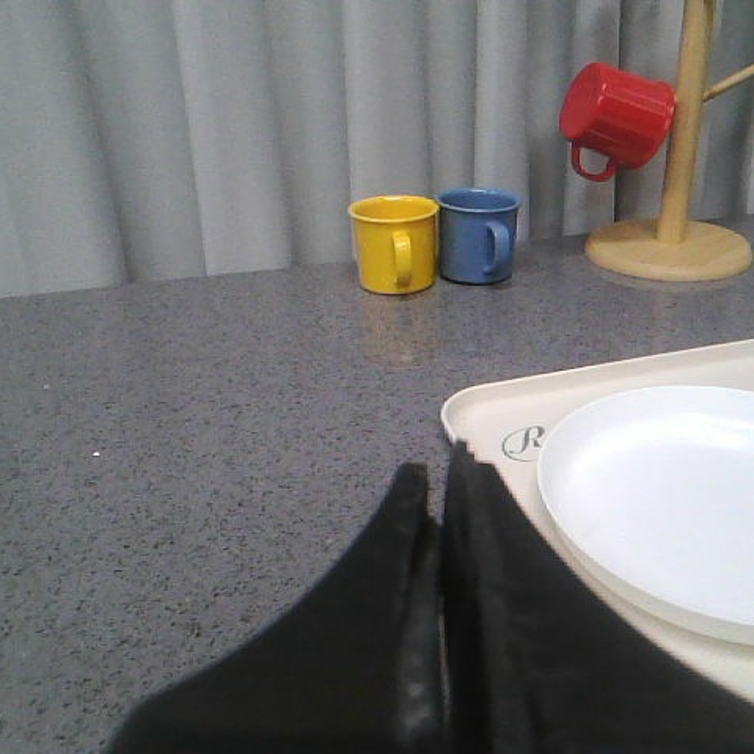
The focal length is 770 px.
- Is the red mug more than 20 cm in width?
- no
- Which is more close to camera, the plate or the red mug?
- the plate
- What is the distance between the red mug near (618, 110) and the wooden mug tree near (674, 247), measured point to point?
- 15.3 cm
